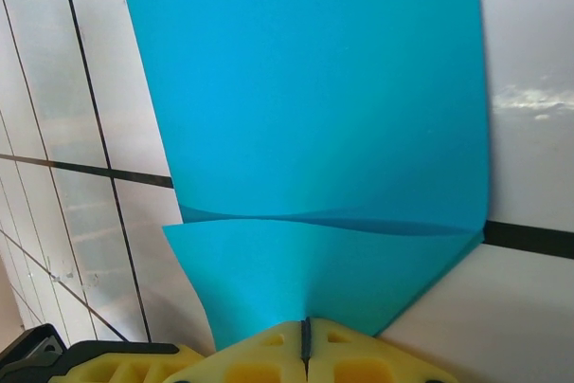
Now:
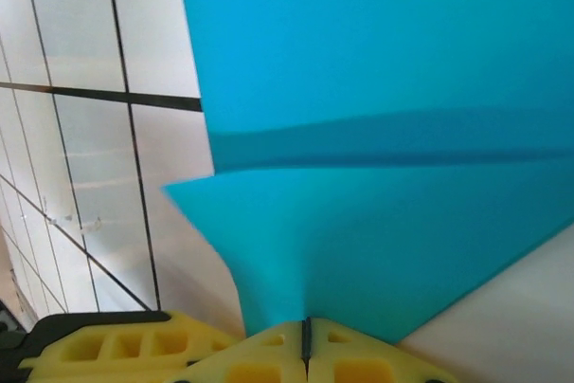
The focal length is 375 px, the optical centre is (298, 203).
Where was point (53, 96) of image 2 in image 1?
[50, 168]
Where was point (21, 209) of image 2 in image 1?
[28, 267]
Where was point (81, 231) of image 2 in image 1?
[82, 287]
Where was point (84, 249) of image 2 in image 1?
[86, 304]
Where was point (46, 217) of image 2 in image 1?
[51, 275]
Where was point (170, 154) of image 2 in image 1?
[147, 219]
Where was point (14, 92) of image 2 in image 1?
[16, 163]
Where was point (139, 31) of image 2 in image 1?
[114, 121]
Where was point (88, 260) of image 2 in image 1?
[90, 313]
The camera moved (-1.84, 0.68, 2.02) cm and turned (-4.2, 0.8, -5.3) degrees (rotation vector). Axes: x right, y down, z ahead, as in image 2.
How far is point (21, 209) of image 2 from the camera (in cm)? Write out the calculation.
Match in image 1: (28, 267)
Lens distortion: small
Without the rotation = (28, 267) rotated by (4.2, -0.8, 5.3) degrees = (18, 214)
Parallax in y = 214 − 209 = 5 px, too small to triangulate
Depth ≈ 37.7 cm
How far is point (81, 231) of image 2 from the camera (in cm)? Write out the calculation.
Match in image 1: (82, 287)
Lens distortion: small
Without the rotation = (82, 287) rotated by (4.2, -0.8, 5.3) degrees = (72, 239)
Parallax in x = 72 − 81 = -9 px, too small to triangulate
Depth ≈ 23.3 cm
